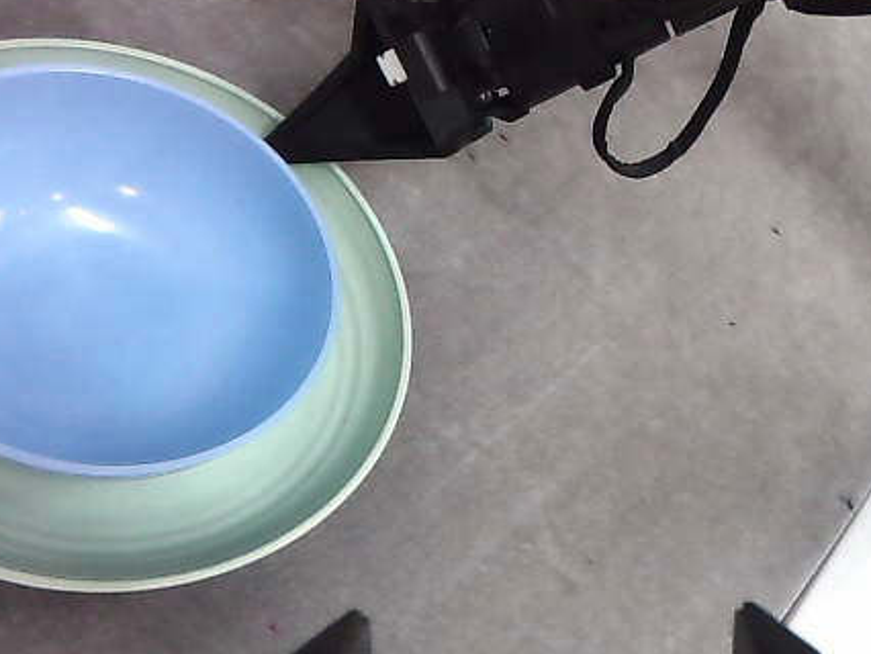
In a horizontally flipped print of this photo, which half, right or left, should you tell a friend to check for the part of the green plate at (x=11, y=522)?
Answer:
right
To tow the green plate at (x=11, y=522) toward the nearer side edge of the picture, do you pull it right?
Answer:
no
